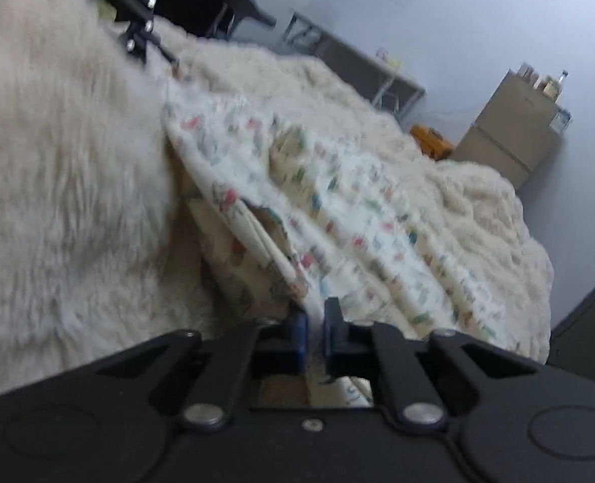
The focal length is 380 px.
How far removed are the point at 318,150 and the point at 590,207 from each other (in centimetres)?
208.6

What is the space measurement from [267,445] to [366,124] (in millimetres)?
1362

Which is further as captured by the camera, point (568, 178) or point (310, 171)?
point (568, 178)

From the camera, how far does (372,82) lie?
215.3 centimetres

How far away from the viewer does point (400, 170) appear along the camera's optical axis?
0.745 m

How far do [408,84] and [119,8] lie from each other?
224.3 centimetres

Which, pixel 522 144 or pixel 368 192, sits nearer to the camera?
pixel 368 192

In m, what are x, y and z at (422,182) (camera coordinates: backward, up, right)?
(-0.724, 0.119, 0.253)

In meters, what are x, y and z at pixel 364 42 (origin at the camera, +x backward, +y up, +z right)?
(-2.433, 1.450, 0.479)

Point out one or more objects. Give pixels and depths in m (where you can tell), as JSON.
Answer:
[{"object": "metal rack", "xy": [367, 61], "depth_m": 2.059}, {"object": "garment", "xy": [341, 202], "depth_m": 0.393}, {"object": "fluffy blanket", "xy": [9, 141]}]

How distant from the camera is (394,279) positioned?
0.324 meters

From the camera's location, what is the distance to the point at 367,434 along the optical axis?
5.6 centimetres

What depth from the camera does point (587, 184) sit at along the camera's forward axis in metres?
1.685

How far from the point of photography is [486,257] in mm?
592

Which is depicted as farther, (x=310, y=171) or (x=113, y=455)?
(x=310, y=171)

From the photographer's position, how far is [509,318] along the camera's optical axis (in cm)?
47.3

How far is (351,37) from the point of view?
2.485 metres

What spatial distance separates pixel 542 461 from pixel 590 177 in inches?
92.80
